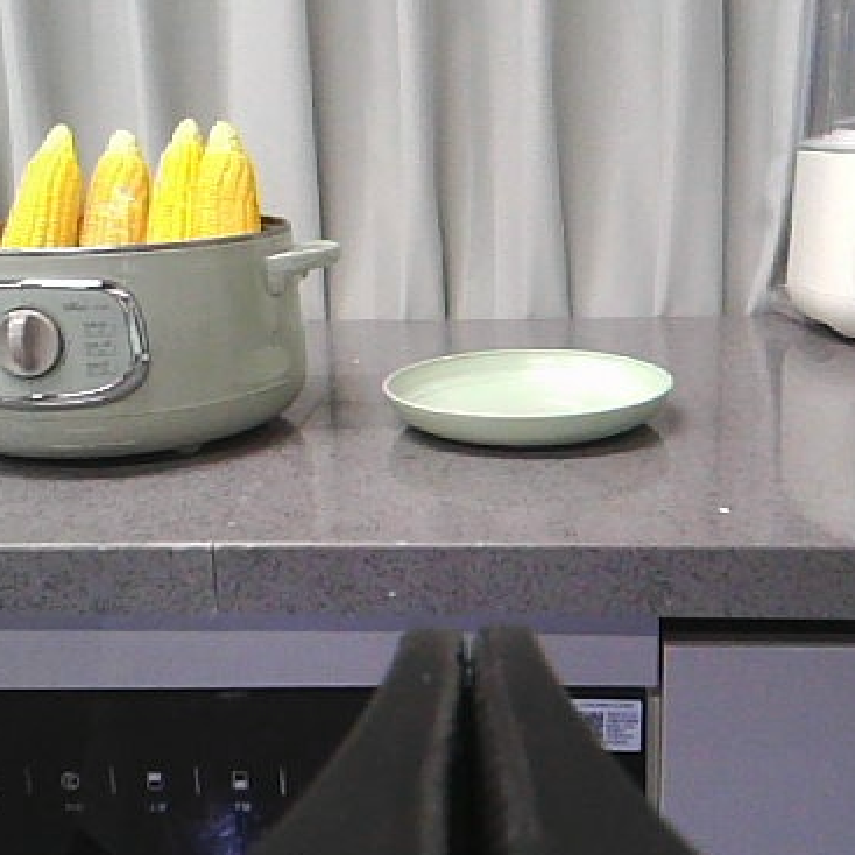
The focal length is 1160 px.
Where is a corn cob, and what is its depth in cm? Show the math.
Location: (47, 199)
Edges: (19, 185), (79, 189)
Size in pixels = √((79 - 19)² + (189 - 185)²) = 60 px
Physical size ≈ 4.0 cm
Depth = focal length × physical size / size in pixels = 1160 × 4.0 / 60 = 77.3 cm
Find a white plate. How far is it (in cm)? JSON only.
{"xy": [499, 397], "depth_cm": 82.1}
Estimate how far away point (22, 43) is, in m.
1.121
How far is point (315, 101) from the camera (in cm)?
114.0
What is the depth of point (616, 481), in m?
0.663
